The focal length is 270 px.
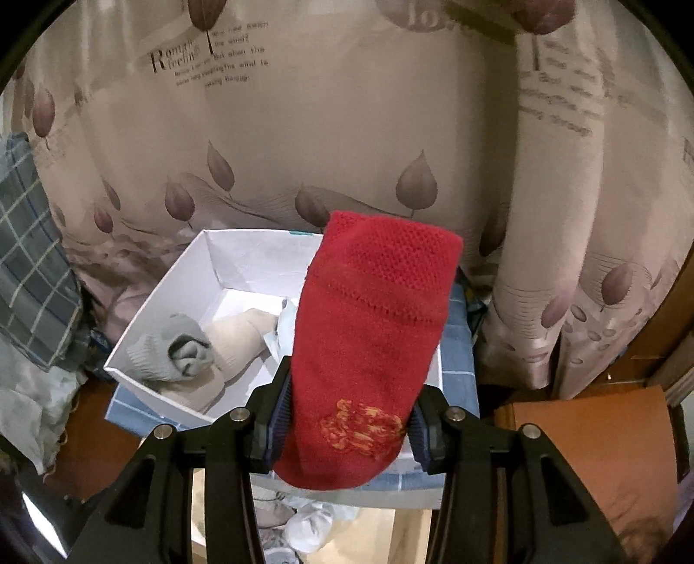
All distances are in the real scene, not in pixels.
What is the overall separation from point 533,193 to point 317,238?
0.244m

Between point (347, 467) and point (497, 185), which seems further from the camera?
point (497, 185)

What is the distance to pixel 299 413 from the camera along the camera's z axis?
91mm

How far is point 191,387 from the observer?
22.0cm

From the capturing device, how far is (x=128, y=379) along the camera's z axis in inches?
6.37

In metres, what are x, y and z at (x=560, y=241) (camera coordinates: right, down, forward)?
(0.216, -0.054, 0.201)

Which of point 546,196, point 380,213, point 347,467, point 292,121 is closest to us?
point 347,467

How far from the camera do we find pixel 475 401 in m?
0.277

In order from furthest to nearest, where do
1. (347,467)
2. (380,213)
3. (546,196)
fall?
(380,213) > (546,196) > (347,467)

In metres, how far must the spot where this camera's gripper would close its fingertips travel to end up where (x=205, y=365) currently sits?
0.143

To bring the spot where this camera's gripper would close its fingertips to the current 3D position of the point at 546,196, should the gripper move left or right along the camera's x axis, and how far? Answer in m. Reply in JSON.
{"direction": "right", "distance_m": 0.190}

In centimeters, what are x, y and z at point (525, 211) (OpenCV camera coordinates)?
(18.2, -8.4, 21.6)

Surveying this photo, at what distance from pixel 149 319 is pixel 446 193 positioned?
0.372m

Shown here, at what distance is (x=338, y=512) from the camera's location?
0.289 metres

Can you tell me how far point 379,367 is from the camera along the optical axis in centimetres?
8.1

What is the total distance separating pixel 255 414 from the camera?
0.078 m

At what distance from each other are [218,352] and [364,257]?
0.228 metres

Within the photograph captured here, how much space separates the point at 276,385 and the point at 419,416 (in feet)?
0.169

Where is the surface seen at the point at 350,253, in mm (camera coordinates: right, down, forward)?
(2, -12, 79)

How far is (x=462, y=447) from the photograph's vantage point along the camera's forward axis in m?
0.061

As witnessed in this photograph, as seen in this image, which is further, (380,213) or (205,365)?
(380,213)

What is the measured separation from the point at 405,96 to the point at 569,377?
627mm

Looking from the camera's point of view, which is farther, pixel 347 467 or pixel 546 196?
pixel 546 196

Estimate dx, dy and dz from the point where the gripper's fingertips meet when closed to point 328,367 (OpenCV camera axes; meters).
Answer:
(-0.006, -0.013, -0.044)

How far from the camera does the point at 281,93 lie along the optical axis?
0.230 meters

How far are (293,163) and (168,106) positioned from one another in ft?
0.732

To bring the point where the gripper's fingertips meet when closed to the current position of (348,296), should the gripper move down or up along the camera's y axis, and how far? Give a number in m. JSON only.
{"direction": "up", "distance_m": 0.036}
